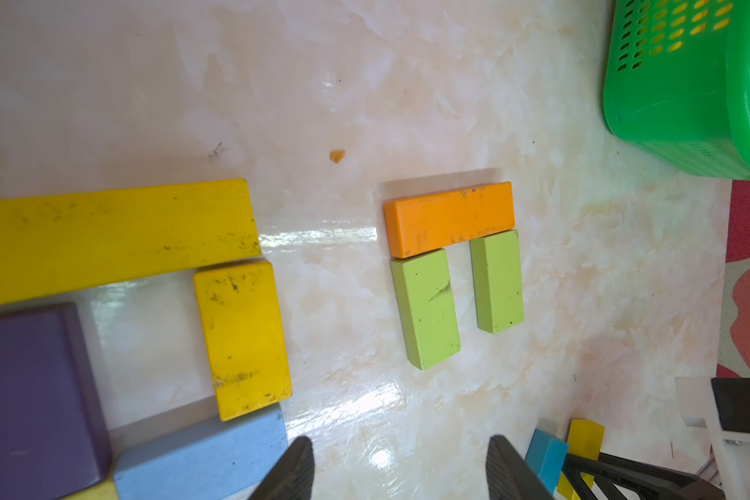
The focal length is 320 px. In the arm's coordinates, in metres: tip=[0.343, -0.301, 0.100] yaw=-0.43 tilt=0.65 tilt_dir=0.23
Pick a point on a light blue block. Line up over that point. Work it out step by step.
Light blue block: pixel (175, 475)
Spot straight below the gripper: (320, 359)
Gap right in the image ≈ -0.062 m
Gap up in the image ≈ -0.028 m
Image right, in the arm's axes = (cos(yaw), sin(yaw)) = (cos(-0.43), sin(-0.43)) = (0.909, -0.417)
Image up, in the arm's axes = (-sin(yaw), cos(yaw)) = (0.417, 0.909)
Move = gap right · image right + gap up · image up = -0.062 · (0.909, -0.417) + (-0.028) · (0.417, 0.909) = (-0.068, 0.000) m
New position = tip + move = (0.343, -0.301) + (-0.068, 0.000) = (0.275, -0.301) m
Length of the move = √((-0.068)² + 0.000²) = 0.068 m
Lined up before moving (within 0.02 m)? 0.068 ≥ 0.02, so no
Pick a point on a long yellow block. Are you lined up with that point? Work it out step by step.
Long yellow block: pixel (46, 245)
Spot straight below the gripper: (320, 359)
Gap right in the image ≈ -0.091 m
Gap up in the image ≈ 0.057 m
Image right, in the arm's axes = (cos(yaw), sin(yaw)) = (cos(-0.43), sin(-0.43)) = (0.909, -0.417)
Image up, in the arm's axes = (-sin(yaw), cos(yaw)) = (0.417, 0.909)
Move = gap right · image right + gap up · image up = -0.091 · (0.909, -0.417) + 0.057 · (0.417, 0.909) = (-0.059, 0.090) m
New position = tip + move = (0.343, -0.301) + (-0.059, 0.090) = (0.284, -0.211) m
Length of the move = √((-0.059)² + 0.090²) = 0.108 m
Lined up (within 0.02 m)? 0.108 ≥ 0.02, so no
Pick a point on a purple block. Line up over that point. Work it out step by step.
Purple block: pixel (23, 396)
Spot straight below the gripper: (320, 359)
Gap right in the image ≈ -0.100 m
Gap up in the image ≈ 0.011 m (as if seen from straight overhead; perspective puts the point's pixel below the landing spot)
Image right, in the arm's axes = (cos(yaw), sin(yaw)) = (cos(-0.43), sin(-0.43)) = (0.909, -0.417)
Image up, in the arm's axes = (-sin(yaw), cos(yaw)) = (0.417, 0.909)
Move = gap right · image right + gap up · image up = -0.100 · (0.909, -0.417) + 0.011 · (0.417, 0.909) = (-0.086, 0.052) m
New position = tip + move = (0.343, -0.301) + (-0.086, 0.052) = (0.257, -0.249) m
Length of the move = √((-0.086)² + 0.052²) = 0.100 m
Lined up before moving (within 0.02 m)? 0.100 ≥ 0.02, so no
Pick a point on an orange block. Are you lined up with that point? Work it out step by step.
Orange block: pixel (432, 221)
Spot straight below the gripper: (320, 359)
Gap right in the image ≈ 0.060 m
Gap up in the image ≈ 0.067 m
Image right, in the arm's axes = (cos(yaw), sin(yaw)) = (cos(-0.43), sin(-0.43)) = (0.909, -0.417)
Image up, in the arm's axes = (-sin(yaw), cos(yaw)) = (0.417, 0.909)
Move = gap right · image right + gap up · image up = 0.060 · (0.909, -0.417) + 0.067 · (0.417, 0.909) = (0.082, 0.036) m
New position = tip + move = (0.343, -0.301) + (0.082, 0.036) = (0.425, -0.265) m
Length of the move = √(0.082² + 0.036²) = 0.090 m
Lined up (within 0.02 m)? 0.090 ≥ 0.02, so no
